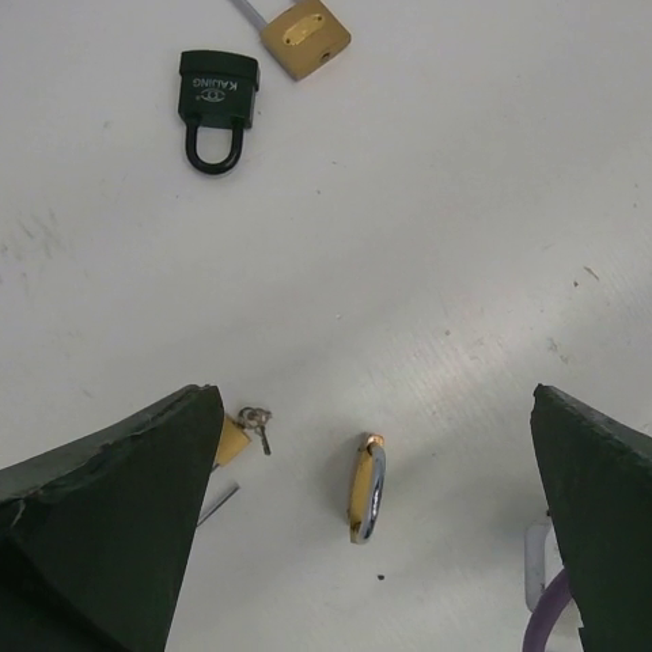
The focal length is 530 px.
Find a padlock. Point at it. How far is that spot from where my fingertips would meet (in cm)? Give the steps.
Where the fingertips would meet: at (373, 396), depth ~ 14.9 cm
Padlock: at (219, 80), depth ~ 38.6 cm
Ahead = object depth - fingertip depth = 38.6 - 14.9 = 23.7 cm
Right of the fingertips ~ -11.2 cm
Down from the fingertips ~ -20.1 cm
Straight-line distance = sqrt(ahead**2 + right**2 + down**2) = sqrt(23.7**2 + (-11.2)**2 + (-20.1)**2) = 33.0 cm
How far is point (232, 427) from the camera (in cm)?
36.1
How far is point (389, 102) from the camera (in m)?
0.423
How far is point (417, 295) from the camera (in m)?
0.401
